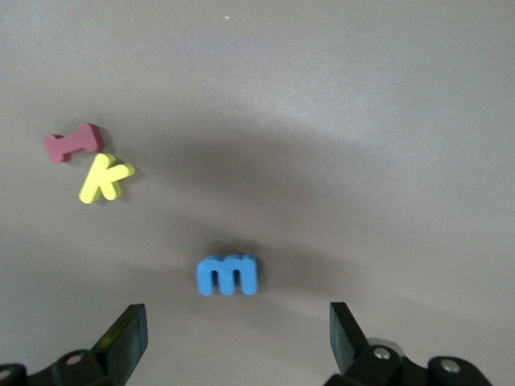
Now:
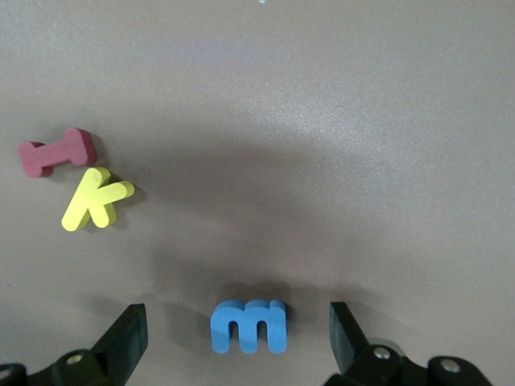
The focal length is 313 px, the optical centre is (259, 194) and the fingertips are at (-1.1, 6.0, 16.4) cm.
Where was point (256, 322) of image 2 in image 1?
[232, 270]
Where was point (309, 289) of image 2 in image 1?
[276, 247]
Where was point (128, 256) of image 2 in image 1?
[132, 223]
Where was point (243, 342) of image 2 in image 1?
[222, 286]
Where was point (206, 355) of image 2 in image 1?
[194, 297]
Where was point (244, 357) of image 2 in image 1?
[223, 298]
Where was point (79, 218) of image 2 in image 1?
[92, 193]
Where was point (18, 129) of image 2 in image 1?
[42, 123]
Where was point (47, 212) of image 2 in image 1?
[67, 189]
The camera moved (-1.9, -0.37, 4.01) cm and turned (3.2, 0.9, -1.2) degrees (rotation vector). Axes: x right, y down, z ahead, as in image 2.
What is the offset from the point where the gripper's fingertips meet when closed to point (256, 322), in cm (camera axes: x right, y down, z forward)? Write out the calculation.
In image 1: (232, 270)
Lens distortion: small
With the camera's turn undone = (232, 270) rotated by (-3.2, -0.9, 1.2) degrees = (225, 288)
Shift in y = 288 - 322 = -34 px
Pixels from centre = 288 - 194 = 94 px
Depth = (focal length * move down - pixels from centre * move ahead) / shift = (313 * (-0.37) - 94 * 4.01) / (-34) = (-115.81 - 376.94) / (-34) = -492.75 / (-34) = 14.5 cm
Right of the camera = (x - centre x) * depth / focal length = (256 - 259) * 14.5 / 313 = -0.1 cm
Down from the camera = (y - centre y) * depth / focal length = (322 - 194) * 14.5 / 313 = 5.9 cm
Offset = (right, down, depth) - fingertips = (-0.1, 5.9, 14.5) - (-1.1, 6.0, 16.4) = (1.0, -0.1, -1.9) cm
Between the fingers? yes
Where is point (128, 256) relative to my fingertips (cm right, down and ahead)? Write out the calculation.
In image 1: (132, 223)
Lens distortion: small
With the camera's turn undone = (132, 223) rotated by (-3.2, -0.9, 1.2) degrees = (125, 238)
Shift in y = 238 - 256 = -18 px
Pixels from centre = 238 - 194 = 44 px
Depth = (focal length * move down - pixels from centre * move ahead) / shift = (313 * (-0.37) - 44 * 4.01) / (-18) = (-115.81 - 176.44) / (-18) = -292.25 / (-18) = 16.2 cm
Right of the camera = (x - centre x) * depth / focal length = (128 - 259) * 16.2 / 313 = -6.8 cm
Down from the camera = (y - centre y) * depth / focal length = (256 - 194) * 16.2 / 313 = 3.2 cm
Offset = (right, down, depth) - fingertips = (-6.8, 3.2, 16.2) - (-1.1, 6.0, 16.4) = (-5.7, -2.8, -0.2) cm
Between the fingers? no
